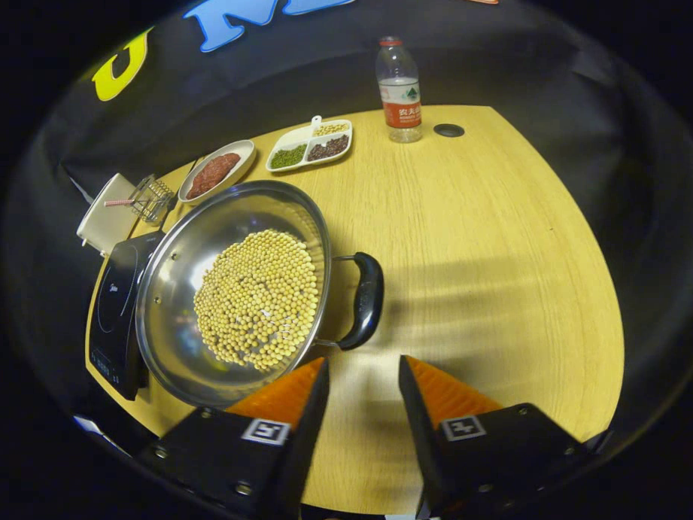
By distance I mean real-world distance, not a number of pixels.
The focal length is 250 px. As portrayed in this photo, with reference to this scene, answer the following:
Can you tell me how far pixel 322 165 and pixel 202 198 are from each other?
0.775 ft

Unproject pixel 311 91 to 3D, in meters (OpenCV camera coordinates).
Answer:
(-0.082, -0.414, 0.397)

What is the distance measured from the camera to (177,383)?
17.2 centimetres

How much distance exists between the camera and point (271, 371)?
0.208 metres

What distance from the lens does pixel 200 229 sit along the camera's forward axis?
0.296 m

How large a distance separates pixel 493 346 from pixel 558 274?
0.408ft

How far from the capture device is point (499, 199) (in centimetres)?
25.9

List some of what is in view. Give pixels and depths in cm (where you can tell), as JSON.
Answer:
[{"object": "black induction cooktop", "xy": [113, 308]}, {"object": "wooden table", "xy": [493, 233], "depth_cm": 23.9}]

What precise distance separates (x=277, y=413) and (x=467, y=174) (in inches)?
14.22

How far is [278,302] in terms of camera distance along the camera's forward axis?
24.9cm

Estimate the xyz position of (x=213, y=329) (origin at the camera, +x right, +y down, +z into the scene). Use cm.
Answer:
(-16.5, 9.7, 25.3)

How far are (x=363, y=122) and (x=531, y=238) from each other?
1.334ft

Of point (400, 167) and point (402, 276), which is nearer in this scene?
point (402, 276)

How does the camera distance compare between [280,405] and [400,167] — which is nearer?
[280,405]

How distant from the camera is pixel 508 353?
0.566 ft

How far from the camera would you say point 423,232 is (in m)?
0.264

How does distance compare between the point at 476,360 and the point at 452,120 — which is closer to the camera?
the point at 476,360

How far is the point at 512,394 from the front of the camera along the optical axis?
0.150 meters
